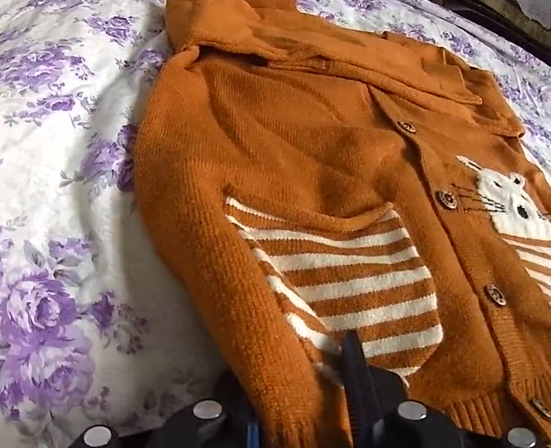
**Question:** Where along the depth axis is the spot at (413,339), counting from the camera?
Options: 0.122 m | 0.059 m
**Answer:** 0.122 m

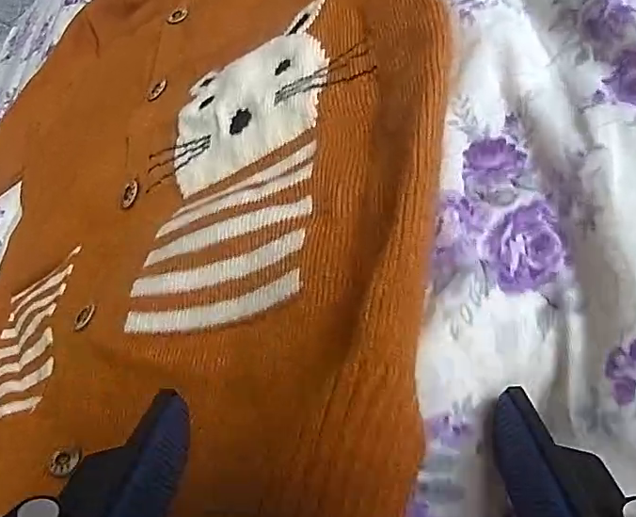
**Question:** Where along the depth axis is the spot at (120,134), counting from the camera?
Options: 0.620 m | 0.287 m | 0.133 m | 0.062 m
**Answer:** 0.287 m

